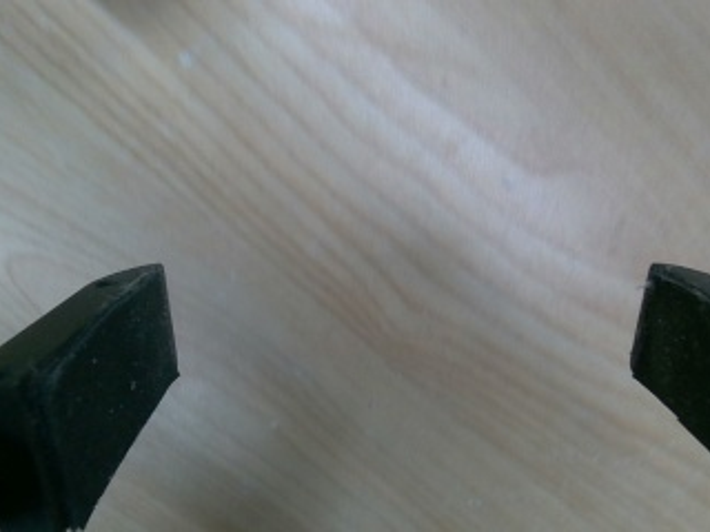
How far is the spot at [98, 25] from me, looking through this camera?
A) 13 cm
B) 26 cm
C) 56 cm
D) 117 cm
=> A
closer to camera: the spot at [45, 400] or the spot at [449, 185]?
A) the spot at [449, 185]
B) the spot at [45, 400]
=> B
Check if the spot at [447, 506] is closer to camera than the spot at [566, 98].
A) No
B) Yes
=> A
